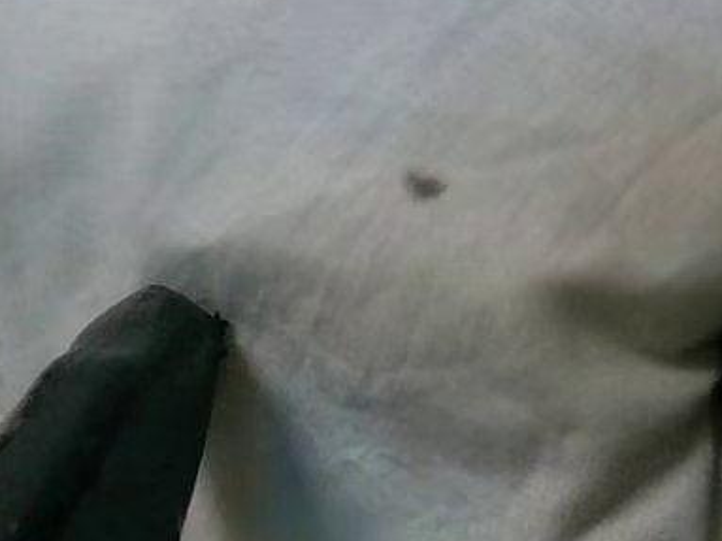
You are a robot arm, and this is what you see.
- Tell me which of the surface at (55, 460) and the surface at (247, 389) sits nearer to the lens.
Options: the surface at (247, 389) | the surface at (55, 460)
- the surface at (55, 460)
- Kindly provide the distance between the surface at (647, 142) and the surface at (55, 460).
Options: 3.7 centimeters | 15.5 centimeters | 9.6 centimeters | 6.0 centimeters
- 6.0 centimeters
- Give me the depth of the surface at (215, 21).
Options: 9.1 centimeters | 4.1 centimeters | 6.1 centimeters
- 9.1 centimeters
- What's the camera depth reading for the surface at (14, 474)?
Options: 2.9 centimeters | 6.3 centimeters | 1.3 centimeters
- 6.3 centimeters
